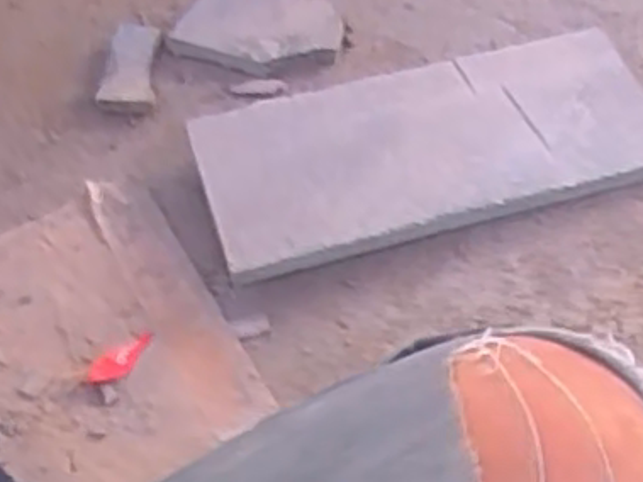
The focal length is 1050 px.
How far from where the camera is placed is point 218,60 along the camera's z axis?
111.8 centimetres

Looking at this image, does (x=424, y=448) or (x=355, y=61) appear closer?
(x=424, y=448)

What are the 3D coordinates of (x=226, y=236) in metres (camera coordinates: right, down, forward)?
(-0.085, -0.004, 0.937)

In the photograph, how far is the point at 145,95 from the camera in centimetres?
109.5

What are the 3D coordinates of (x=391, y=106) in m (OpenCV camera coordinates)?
(0.069, -0.135, 1.048)

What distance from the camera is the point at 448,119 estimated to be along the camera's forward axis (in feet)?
3.37

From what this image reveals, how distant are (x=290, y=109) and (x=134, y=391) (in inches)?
12.96

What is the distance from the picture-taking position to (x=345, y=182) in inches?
38.53

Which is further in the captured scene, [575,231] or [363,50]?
[363,50]

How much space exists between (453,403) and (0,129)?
891 millimetres

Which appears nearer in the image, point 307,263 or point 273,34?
point 307,263

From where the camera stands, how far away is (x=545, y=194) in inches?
38.26

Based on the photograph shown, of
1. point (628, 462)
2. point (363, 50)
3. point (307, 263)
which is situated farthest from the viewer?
point (363, 50)

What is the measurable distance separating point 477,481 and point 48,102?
91.1cm

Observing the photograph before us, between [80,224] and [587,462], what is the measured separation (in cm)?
77.6

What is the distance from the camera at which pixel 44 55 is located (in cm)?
119.2

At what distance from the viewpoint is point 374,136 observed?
1021mm

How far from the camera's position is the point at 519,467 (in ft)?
0.97

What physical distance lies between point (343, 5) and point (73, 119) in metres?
0.32

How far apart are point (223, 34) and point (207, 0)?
73mm

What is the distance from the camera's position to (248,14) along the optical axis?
3.816 feet

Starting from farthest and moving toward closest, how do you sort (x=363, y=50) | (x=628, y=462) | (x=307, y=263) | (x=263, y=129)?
(x=363, y=50)
(x=263, y=129)
(x=307, y=263)
(x=628, y=462)

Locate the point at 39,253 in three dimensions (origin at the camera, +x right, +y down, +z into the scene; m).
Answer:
(-0.268, 0.012, 1.002)
